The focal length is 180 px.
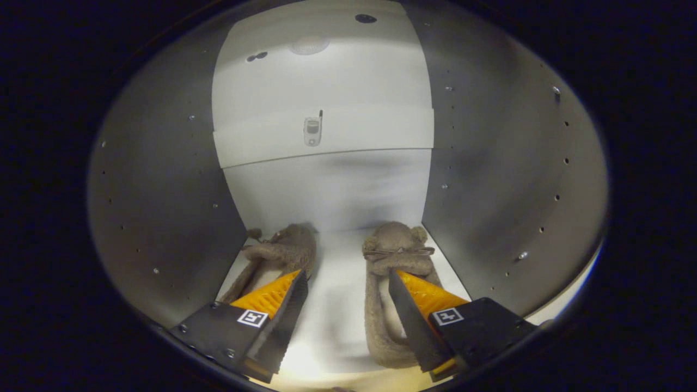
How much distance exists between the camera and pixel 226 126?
0.199m

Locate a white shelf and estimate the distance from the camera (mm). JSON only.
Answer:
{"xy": [326, 136], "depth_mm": 231}

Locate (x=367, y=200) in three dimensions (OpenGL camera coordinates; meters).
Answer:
(0.024, 0.005, -0.292)

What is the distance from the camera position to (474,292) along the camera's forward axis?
150 mm

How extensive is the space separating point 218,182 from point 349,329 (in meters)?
0.299

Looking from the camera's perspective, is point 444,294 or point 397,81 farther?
point 397,81

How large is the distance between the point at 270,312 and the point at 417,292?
0.303 feet

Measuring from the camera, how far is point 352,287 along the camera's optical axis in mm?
206

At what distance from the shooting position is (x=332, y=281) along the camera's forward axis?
0.711 feet

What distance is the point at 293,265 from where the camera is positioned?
0.182 metres

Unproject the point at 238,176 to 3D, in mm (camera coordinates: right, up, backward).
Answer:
(-188, 51, -247)

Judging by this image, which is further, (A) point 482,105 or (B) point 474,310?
(A) point 482,105

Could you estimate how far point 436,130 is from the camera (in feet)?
0.726

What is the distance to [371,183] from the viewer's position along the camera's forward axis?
0.275 m

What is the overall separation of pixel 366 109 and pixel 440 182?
16.0cm

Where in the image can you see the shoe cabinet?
(163, 190)

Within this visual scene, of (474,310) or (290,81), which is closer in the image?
(474,310)

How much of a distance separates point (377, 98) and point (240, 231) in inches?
13.50

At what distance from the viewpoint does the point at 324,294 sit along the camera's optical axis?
0.195 meters
